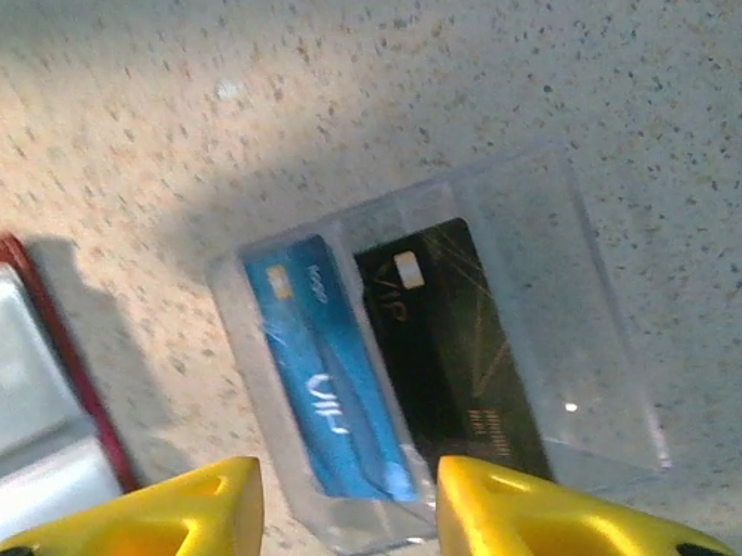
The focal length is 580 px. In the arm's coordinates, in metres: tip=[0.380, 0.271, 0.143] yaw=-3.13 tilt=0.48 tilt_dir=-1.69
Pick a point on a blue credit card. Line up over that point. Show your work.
Blue credit card: at (314, 338)
Spot straight below the gripper: (329, 382)
Offset right in the picture ≈ -0.005 m
Offset up in the picture ≈ 0.014 m
Picture right, in the arm's axes = (cos(yaw), sin(yaw)) = (cos(-3.13), sin(-3.13)) = (-1.000, -0.012)
Picture up, in the arm's axes = (-sin(yaw), cos(yaw)) = (0.012, -1.000)
Move = offset right · picture right + offset up · picture up = -0.005 · (-1.000, -0.012) + 0.014 · (0.012, -1.000) = (0.005, -0.014) m
Goal = tip + move = (0.380, 0.271) + (0.005, -0.014) = (0.385, 0.257) m
Length of the move = √(0.005² + (-0.014)²) = 0.015 m
Lined up to begin with (within 0.02 m)? 0.015 < 0.02, so yes
